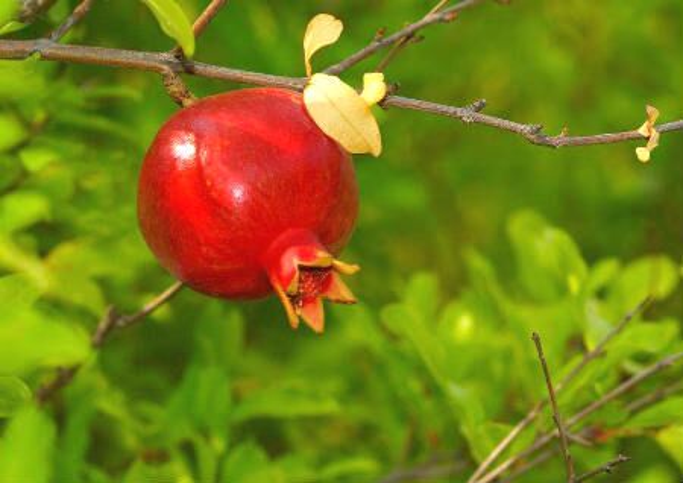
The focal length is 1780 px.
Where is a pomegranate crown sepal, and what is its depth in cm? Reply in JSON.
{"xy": [305, 277], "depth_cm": 62.6}
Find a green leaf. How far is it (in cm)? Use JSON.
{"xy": [286, 403], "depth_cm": 82.7}
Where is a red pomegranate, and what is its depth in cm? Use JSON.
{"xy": [251, 201], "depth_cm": 58.2}
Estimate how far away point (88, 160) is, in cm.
79.3
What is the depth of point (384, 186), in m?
1.08
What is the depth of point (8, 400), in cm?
58.2
